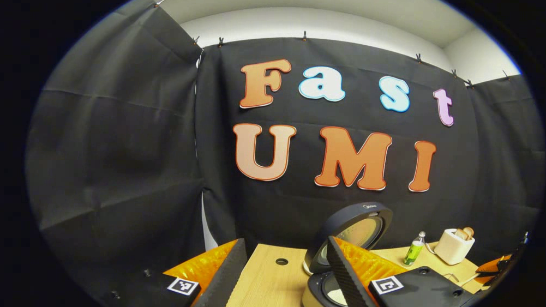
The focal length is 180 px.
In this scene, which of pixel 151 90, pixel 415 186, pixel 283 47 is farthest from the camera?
pixel 283 47

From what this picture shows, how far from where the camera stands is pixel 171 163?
28.21 inches

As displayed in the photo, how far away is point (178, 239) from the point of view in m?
0.669

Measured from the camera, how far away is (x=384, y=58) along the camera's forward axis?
0.720 m

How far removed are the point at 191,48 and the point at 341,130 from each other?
1024 mm

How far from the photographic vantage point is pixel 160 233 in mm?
559

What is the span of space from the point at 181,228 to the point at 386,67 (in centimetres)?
147.6

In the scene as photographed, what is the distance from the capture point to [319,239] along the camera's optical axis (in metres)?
0.308

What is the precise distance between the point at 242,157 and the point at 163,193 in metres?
0.447

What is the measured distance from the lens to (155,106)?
2.005 ft

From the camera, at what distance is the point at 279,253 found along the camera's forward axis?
2.367ft

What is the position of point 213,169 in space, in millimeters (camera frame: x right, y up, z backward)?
(-345, -102, -955)

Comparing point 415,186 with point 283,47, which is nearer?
point 415,186

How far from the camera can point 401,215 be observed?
691mm

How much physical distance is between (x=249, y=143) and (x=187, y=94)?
1.590 ft

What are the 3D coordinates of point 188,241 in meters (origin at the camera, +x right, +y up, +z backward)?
(-0.467, -0.522, -0.747)

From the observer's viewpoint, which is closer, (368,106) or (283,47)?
(368,106)

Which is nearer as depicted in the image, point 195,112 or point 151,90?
point 151,90

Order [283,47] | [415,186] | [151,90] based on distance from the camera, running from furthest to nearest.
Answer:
[283,47], [415,186], [151,90]

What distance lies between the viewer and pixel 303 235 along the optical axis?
0.825m

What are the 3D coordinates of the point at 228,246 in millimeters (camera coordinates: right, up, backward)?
(-39, -87, -123)

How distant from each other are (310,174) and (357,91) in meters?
0.537

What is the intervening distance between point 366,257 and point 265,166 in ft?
2.549
